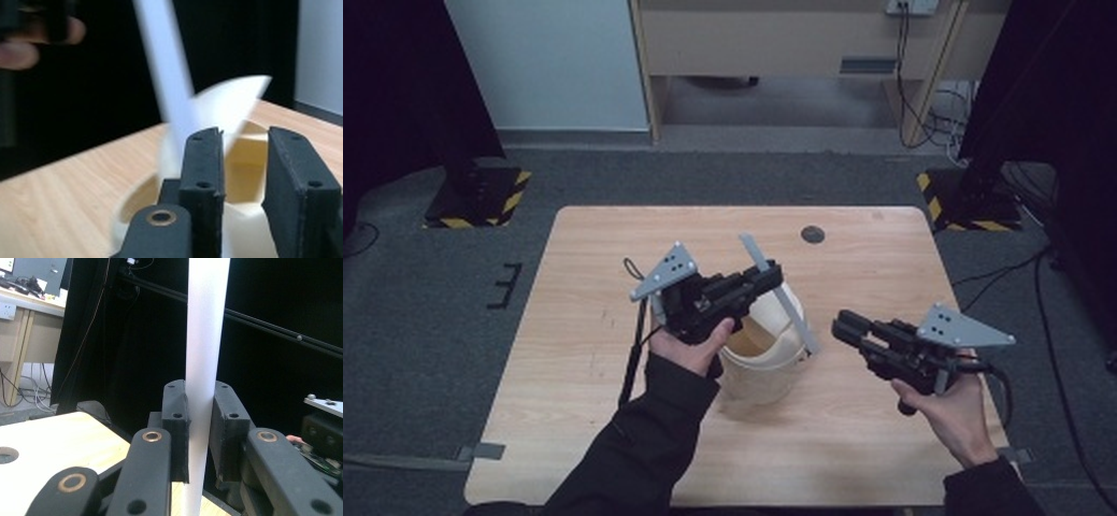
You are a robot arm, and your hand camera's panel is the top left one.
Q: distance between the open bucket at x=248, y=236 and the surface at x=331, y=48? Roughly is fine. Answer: roughly 177 centimetres
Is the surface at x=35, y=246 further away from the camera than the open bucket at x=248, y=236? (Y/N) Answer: Y
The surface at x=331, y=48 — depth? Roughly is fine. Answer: roughly 172 centimetres
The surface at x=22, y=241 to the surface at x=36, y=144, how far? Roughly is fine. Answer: roughly 69 centimetres
